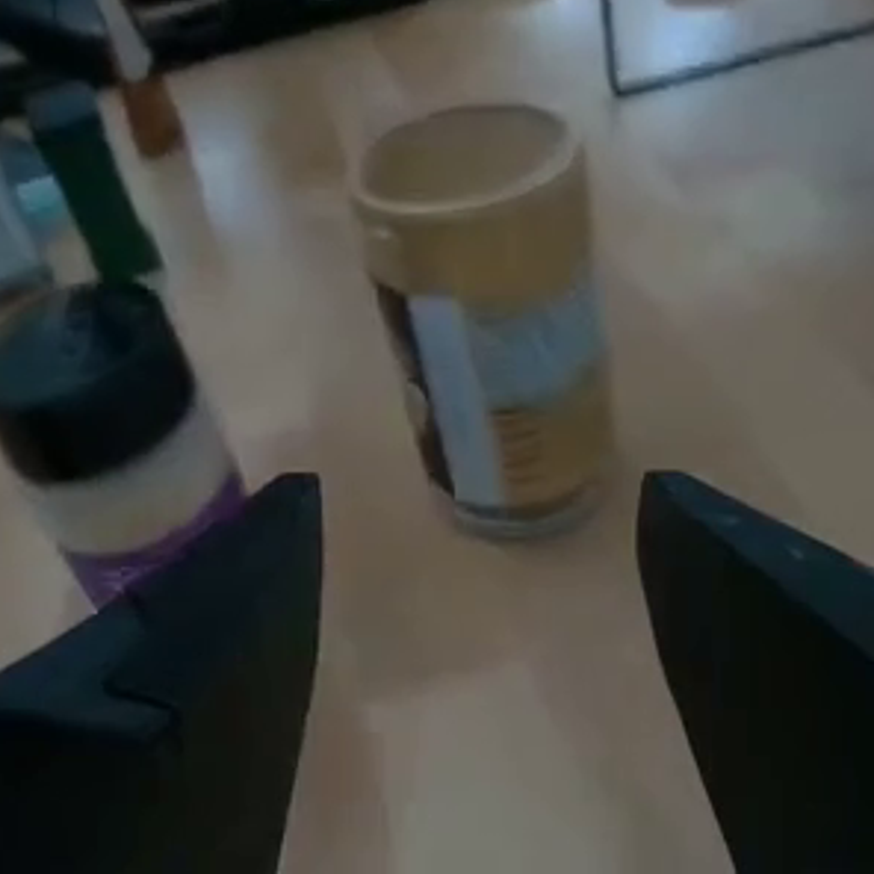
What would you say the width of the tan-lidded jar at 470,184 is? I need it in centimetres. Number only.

5.4

